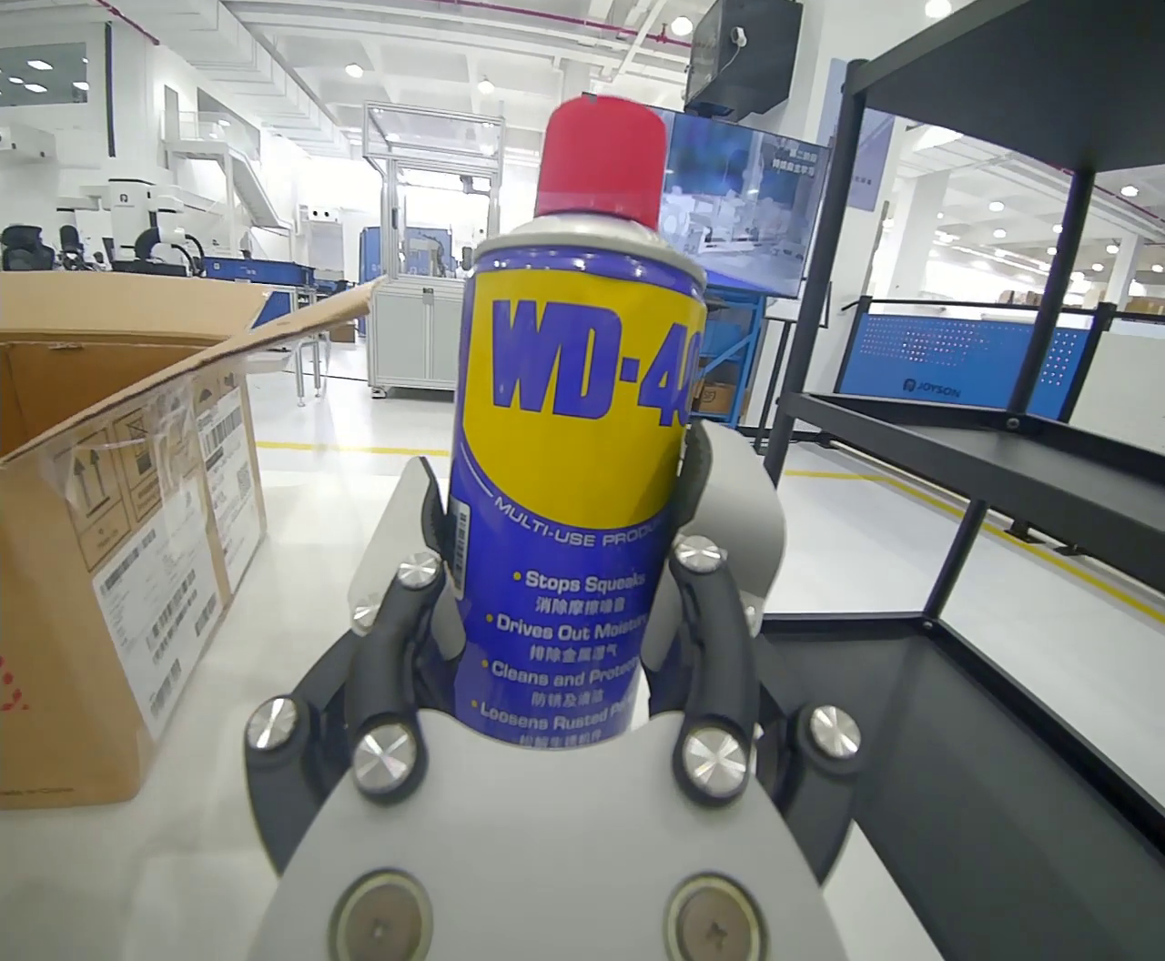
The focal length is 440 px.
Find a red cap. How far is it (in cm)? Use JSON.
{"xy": [604, 151], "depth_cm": 9.1}
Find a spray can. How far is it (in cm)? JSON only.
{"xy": [584, 315], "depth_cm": 8.3}
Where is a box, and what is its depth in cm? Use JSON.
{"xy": [131, 499], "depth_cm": 18.4}
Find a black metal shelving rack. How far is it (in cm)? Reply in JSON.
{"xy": [1001, 75], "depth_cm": 30.4}
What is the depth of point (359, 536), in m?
0.390
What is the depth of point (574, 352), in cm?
8.4
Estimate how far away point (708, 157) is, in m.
2.608
